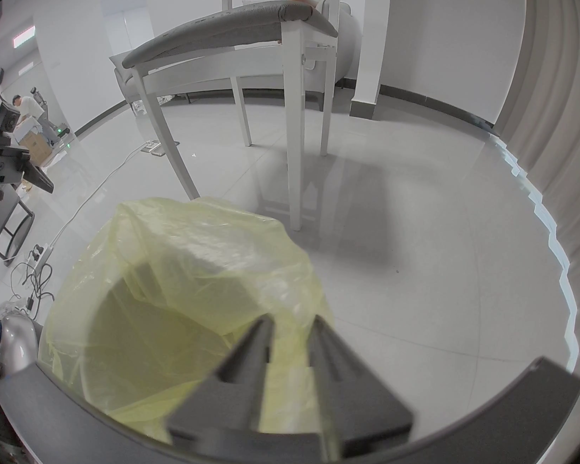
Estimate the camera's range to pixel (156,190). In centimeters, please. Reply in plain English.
The estimated depth of pixel (156,190) from the camera is 61.0 centimeters.

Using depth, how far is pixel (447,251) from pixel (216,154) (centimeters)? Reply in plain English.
Measured in 3D, the distance from pixel (447,251) to pixel (216,154) is 91.2 centimeters.

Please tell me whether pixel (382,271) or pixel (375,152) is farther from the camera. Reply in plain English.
Measured from the camera, the farther of pixel (382,271) and pixel (375,152) is pixel (375,152).

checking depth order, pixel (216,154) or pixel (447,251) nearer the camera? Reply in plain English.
Weighing pixel (216,154) against pixel (447,251) for camera distance, the nearer is pixel (447,251).

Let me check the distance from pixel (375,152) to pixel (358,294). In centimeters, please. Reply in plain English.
The distance from pixel (375,152) to pixel (358,294) is 60.0 centimeters.

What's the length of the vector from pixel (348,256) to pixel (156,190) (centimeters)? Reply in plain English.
Between pixel (348,256) and pixel (156,190), the distance is 72.5 centimeters.

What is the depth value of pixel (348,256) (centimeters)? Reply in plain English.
The range from the camera to pixel (348,256) is 42.7 centimeters.

